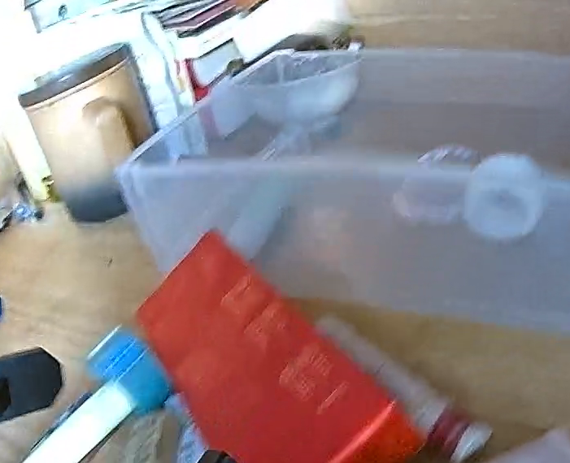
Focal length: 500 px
Operator: Is pixel (370, 155) out past 500 millimetres from the camera?
A) Yes B) No
Robot: B)
Operator: the depth at pixel (263, 202)?
A) 130 millimetres B) 83 millimetres C) 204 millimetres D) 320 millimetres
Robot: C)
Operator: Need depth of pixel (372, 119) from the camera.
A) 515 millimetres B) 330 millimetres C) 211 millimetres D) 136 millimetres
Robot: B)
Operator: In terms of depth, which comes first from the camera: pixel (531, 79) or pixel (114, 151)?
A) pixel (531, 79) B) pixel (114, 151)
Robot: A)
Operator: From the camera, how far is pixel (245, 438)?
A) 91 millimetres B) 147 millimetres
Robot: B)
